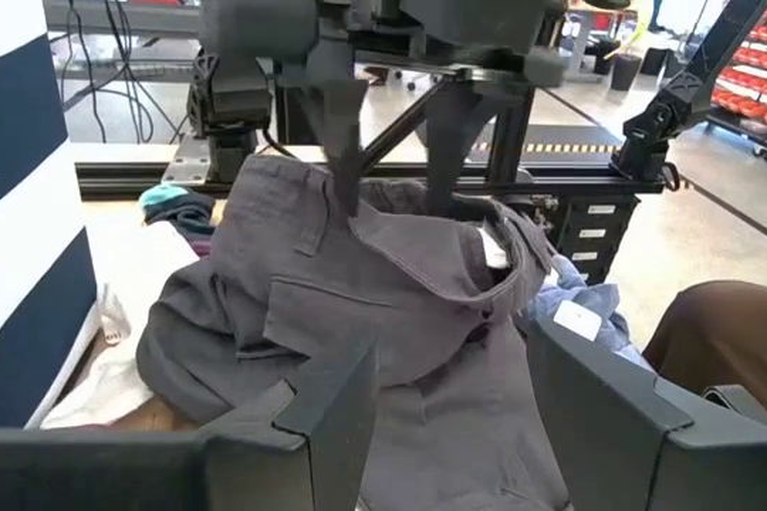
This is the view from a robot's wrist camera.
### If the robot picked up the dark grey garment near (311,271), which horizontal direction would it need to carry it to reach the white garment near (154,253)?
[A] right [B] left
[B] left

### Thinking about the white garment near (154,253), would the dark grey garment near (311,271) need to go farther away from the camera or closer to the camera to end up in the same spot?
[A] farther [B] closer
[A] farther

